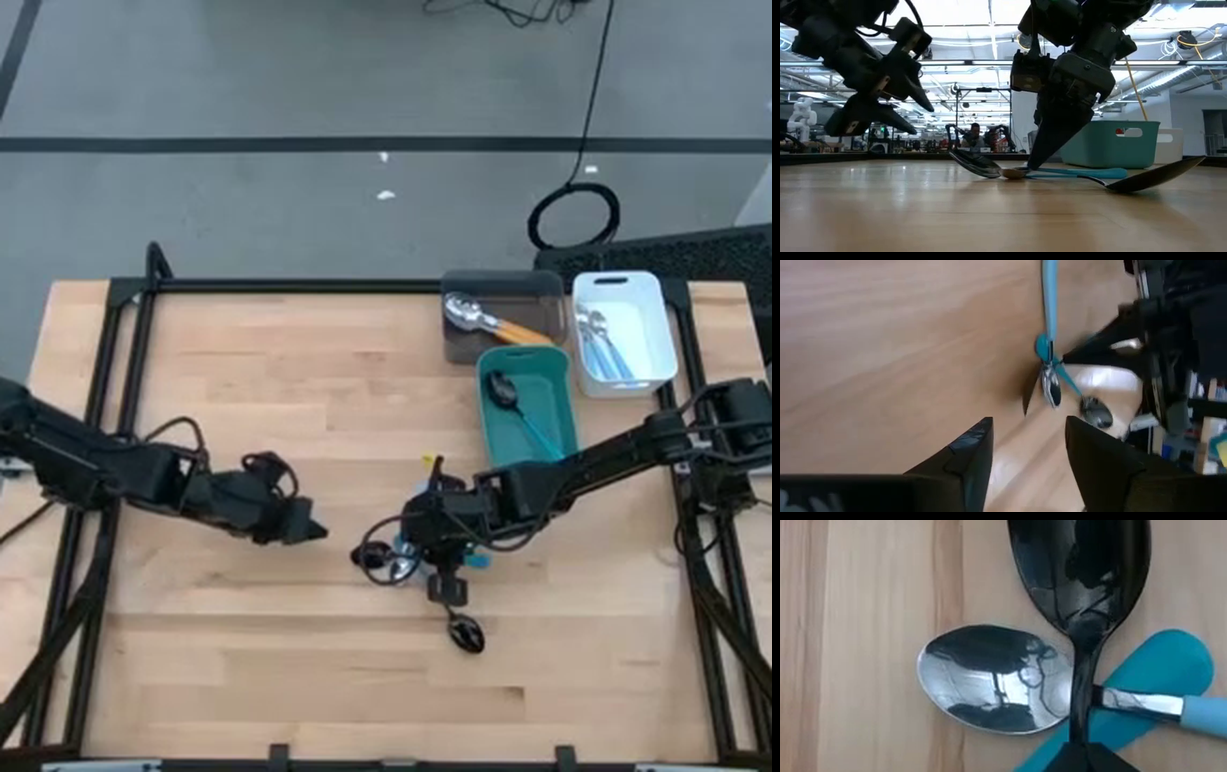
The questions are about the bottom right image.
What's the image-vertical offset of the black spoon at column 1074, row 528 from the gripper's line in the wrist camera? up 2.1 inches
Along the approach direction, how far is the black spoon at column 1074, row 528 past the fingertips? 1.0 inches
